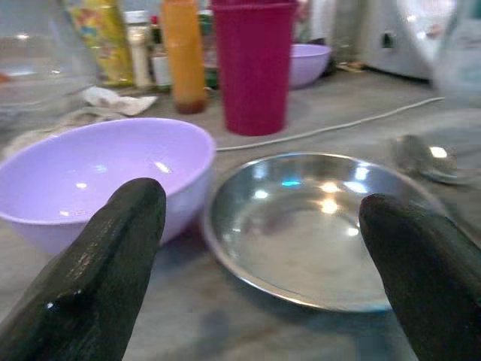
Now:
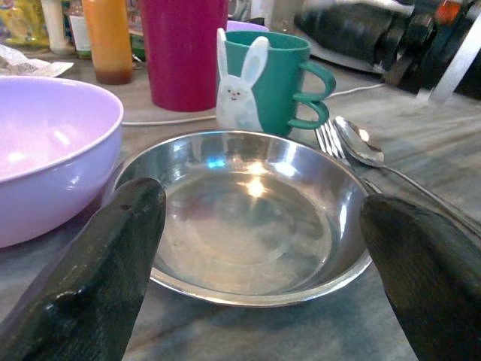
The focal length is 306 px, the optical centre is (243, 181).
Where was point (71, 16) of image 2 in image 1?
[154, 58]
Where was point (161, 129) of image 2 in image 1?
[237, 154]
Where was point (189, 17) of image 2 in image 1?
[259, 52]
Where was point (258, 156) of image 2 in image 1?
[330, 175]
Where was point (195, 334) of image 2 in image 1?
[287, 336]
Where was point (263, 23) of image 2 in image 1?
[323, 43]
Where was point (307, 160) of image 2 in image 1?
[378, 178]
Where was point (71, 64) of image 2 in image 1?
[154, 98]
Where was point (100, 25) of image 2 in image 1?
[180, 65]
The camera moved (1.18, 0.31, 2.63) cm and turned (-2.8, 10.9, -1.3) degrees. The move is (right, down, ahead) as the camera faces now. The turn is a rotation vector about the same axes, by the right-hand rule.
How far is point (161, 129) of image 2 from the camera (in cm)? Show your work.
In image 1: (237, 154)
Lens distortion: small
Without the rotation = (237, 154) rotated by (2.8, -10.9, 1.3) degrees = (178, 137)
Parallax in x = 178 - 161 = 17 px
Pixels from centre = 178 - 243 = -65 px
Depth = (focal length × move right - pixels from centre × move ahead) / parallax = (306 × 1.18 - (-65) × 2.63) / 17 = (361.08 - (-170.95)) / 17 = 532.03 / 17 = 31.3 cm
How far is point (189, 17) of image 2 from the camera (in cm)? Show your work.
In image 1: (259, 52)
Lens distortion: small
Without the rotation = (259, 52) rotated by (2.8, -10.9, 1.3) degrees = (203, 33)
Parallax in y = 33 - 17 = 16 px
Pixels from centre = 33 - 181 = -148 px
Depth = (focal length × move down - pixels from centre × move ahead) / parallax = (306 × 0.31 - (-148) × 2.63) / 16 = (94.86 - (-389.24)) / 16 = 484.1 / 16 = 30.3 cm
